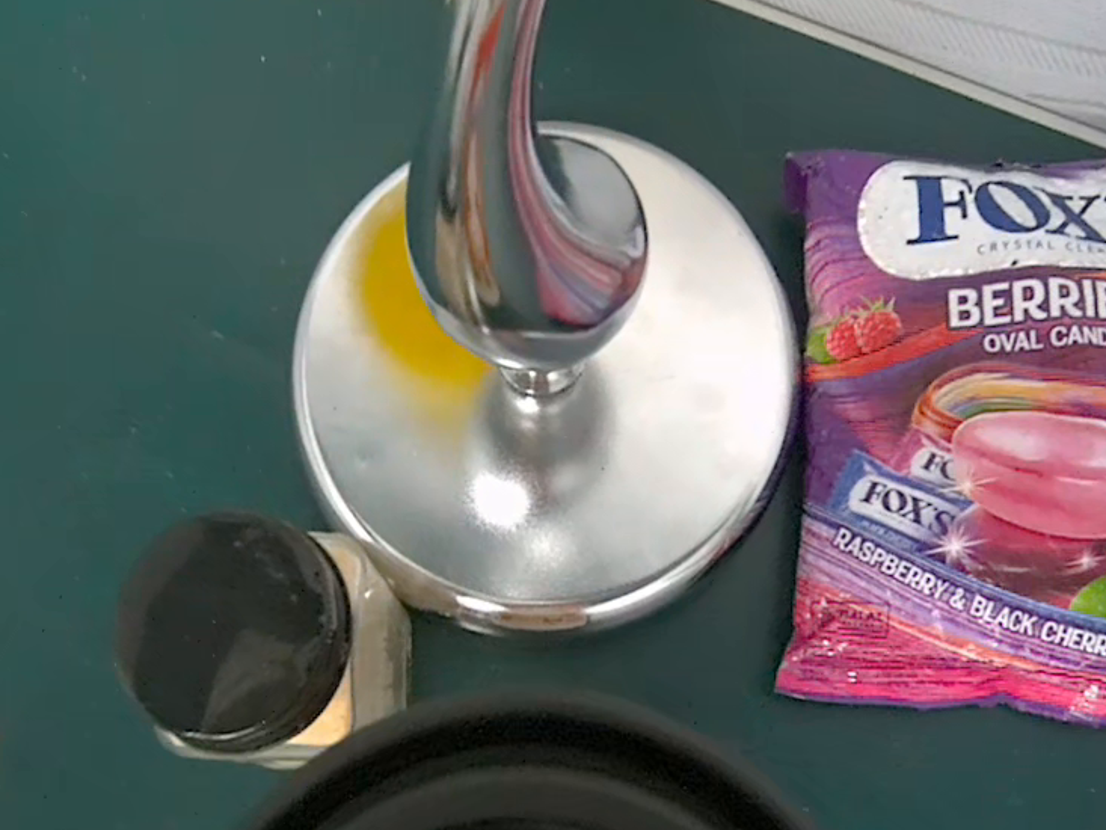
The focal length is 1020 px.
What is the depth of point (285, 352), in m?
0.319
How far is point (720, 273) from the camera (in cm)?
29.2
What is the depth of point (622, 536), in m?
0.281
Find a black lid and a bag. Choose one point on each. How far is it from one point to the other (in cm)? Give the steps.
Black lid: at (236, 610), depth ~ 19.3 cm
Bag: at (1041, 559), depth ~ 26.9 cm
Gap in the image plane ~ 19.5 cm
Depth gap = 26.9 - 19.3 = 7.6 cm
Distance = sqrt(gap in the image plane**2 + depth gap**2) = sqrt(19.5**2 + 7.6**2) = 20.9 cm
